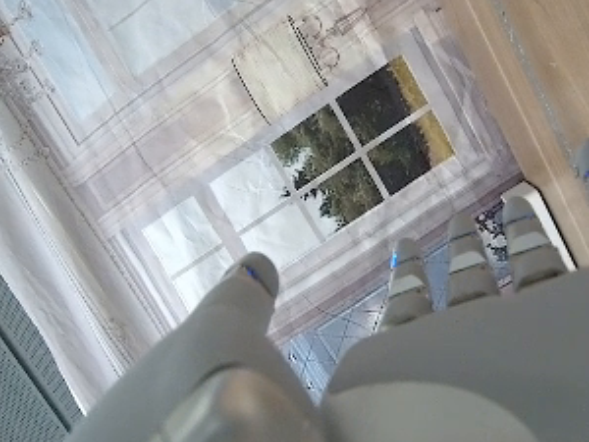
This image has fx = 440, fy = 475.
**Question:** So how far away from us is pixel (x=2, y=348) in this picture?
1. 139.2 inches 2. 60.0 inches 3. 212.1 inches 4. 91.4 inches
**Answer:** 2

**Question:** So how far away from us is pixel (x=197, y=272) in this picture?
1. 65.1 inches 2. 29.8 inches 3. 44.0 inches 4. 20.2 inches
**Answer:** 2

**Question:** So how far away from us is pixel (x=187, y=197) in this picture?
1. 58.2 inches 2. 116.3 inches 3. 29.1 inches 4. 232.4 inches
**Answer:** 3

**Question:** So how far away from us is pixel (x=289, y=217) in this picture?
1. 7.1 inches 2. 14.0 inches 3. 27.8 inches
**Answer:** 3

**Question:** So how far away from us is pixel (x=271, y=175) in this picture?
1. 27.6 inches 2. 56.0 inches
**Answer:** 1

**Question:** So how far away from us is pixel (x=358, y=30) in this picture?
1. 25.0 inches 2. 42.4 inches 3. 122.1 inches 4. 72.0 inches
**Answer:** 1

